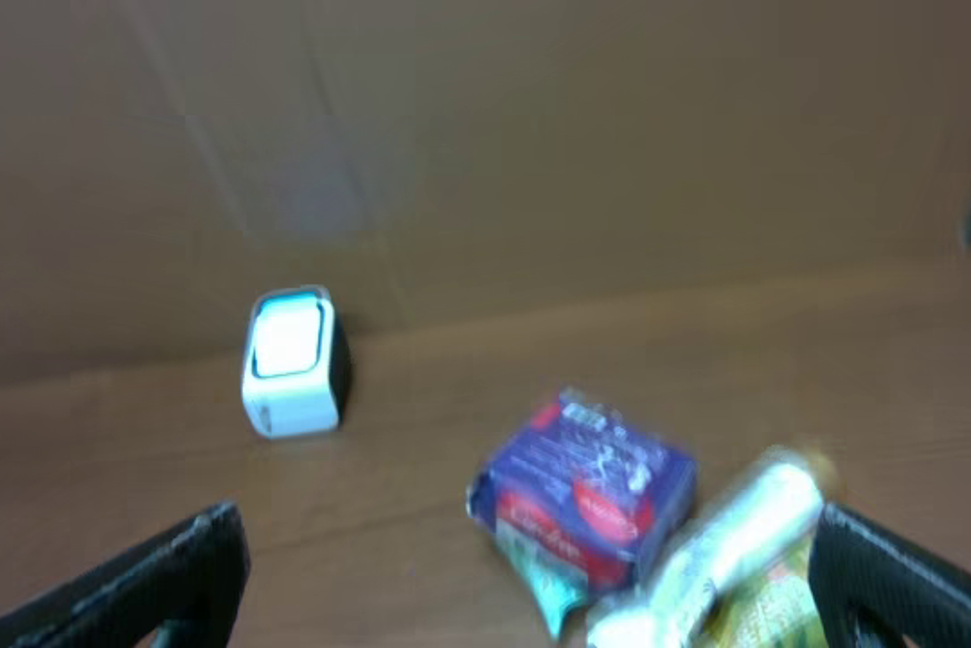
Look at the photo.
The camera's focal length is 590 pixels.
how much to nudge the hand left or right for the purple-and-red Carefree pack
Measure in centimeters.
3.9 centimeters right
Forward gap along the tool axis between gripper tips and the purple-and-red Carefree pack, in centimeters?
Approximately 24.4 centimeters
